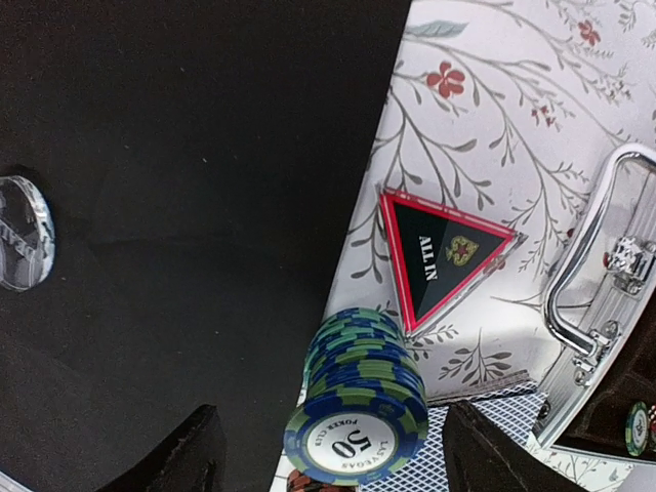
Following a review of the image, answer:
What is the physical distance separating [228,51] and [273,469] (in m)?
0.206

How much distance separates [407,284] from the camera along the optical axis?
138mm

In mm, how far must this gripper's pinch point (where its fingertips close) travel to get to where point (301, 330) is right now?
55

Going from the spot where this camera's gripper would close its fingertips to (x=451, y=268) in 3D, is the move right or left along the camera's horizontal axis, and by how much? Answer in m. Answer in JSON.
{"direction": "right", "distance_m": 0.048}

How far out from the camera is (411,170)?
13.2 cm

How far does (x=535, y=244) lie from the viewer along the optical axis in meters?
0.140

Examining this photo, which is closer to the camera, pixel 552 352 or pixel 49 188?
pixel 49 188

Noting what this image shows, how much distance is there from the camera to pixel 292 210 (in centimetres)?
13.3

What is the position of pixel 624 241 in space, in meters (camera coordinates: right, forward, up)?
(0.138, 0.122, 0.001)

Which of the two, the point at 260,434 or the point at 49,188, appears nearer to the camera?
the point at 49,188

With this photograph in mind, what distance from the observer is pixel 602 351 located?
0.124 m

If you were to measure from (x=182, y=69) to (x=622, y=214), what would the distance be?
21.8cm

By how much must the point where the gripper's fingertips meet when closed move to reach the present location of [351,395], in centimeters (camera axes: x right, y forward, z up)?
(0.4, -0.7, 1.3)

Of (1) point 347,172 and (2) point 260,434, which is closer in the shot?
(1) point 347,172

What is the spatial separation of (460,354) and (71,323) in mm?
196

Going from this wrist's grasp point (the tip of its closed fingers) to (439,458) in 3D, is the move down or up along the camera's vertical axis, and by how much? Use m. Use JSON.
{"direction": "down", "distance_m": 0.046}

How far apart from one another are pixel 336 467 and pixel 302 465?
10mm

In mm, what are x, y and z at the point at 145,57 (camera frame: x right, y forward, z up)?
(-77, 117, 77)

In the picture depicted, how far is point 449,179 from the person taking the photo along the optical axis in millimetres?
133

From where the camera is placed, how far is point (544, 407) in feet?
0.474

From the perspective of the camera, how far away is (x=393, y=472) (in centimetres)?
9.2

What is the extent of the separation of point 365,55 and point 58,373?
0.744 ft

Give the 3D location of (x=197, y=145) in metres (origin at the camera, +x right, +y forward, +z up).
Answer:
(-0.052, 0.126, 0.039)

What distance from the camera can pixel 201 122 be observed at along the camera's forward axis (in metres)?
0.124

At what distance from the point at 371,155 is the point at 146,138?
0.092 metres
